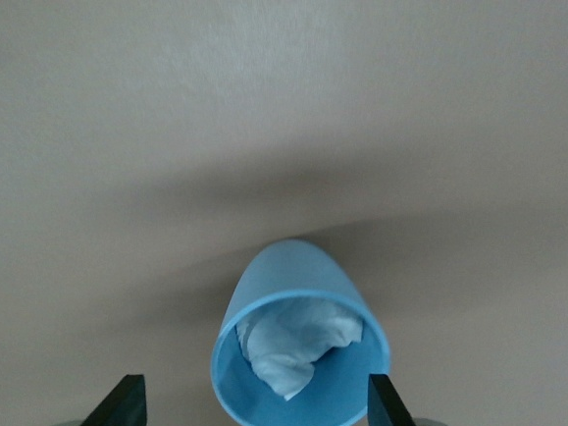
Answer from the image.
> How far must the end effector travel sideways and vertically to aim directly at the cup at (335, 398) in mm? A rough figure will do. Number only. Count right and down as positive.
(39, 25)
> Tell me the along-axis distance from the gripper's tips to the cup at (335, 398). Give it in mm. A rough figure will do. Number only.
36
